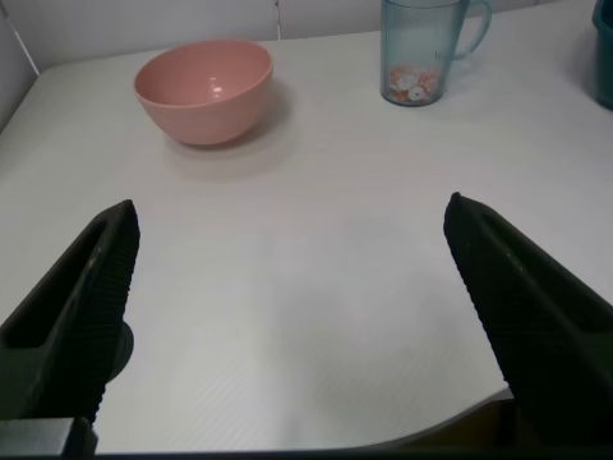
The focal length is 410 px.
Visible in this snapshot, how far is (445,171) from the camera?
400 mm

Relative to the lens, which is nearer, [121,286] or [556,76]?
[121,286]

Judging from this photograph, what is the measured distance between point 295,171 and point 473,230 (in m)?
0.309

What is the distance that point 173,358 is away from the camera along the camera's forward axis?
0.280m

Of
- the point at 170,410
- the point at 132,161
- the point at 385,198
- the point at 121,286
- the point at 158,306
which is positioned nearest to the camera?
the point at 121,286

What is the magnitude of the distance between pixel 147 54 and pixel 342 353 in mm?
577

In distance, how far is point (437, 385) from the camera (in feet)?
0.867

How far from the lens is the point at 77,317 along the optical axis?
7.6 cm

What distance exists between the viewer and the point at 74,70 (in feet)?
2.002

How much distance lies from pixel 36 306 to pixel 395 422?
0.225 m

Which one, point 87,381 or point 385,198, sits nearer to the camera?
point 87,381

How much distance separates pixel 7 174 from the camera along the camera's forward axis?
438mm

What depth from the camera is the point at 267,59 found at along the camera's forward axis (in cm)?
43.4

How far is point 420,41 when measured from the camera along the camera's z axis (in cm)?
41.9

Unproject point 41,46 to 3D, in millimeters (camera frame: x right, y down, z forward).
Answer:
(-423, -294, 610)

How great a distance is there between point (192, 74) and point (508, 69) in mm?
380

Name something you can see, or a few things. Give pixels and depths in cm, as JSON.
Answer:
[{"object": "solid", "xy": [411, 87], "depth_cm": 45.8}]

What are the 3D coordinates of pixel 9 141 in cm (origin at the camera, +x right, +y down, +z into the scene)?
(-37.9, -11.4, 48.4)
